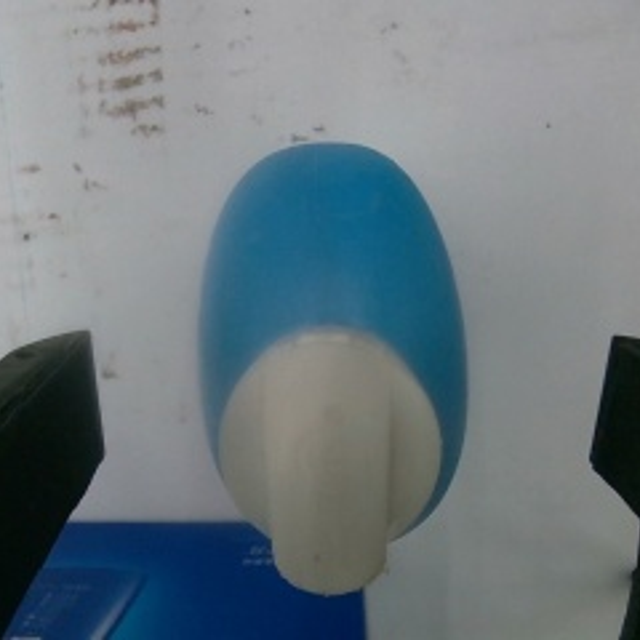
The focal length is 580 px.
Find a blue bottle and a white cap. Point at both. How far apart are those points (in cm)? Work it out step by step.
Blue bottle: at (332, 326), depth ≈ 9.2 cm
White cap: at (329, 446), depth ≈ 7.8 cm
Gap across the image ≈ 1.6 cm
Depth gap = 9.2 - 7.8 = 1.4 cm
Straight-line distance = √(gap across the image² + depth gap²) = √(1.6² + 1.4²) = 2.1 cm
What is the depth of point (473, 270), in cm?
26.2
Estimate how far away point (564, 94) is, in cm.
24.5
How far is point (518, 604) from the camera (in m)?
0.29
